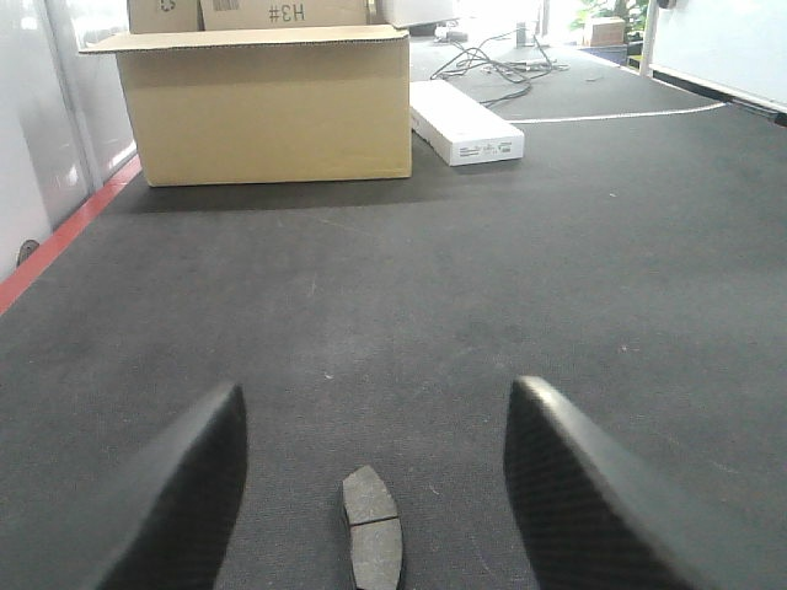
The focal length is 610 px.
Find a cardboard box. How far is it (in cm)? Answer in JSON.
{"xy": [283, 105], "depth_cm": 97.2}
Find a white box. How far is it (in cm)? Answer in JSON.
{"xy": [458, 125], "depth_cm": 115.8}
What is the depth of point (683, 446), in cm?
45.5
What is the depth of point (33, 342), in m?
0.623
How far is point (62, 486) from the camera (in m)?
0.446
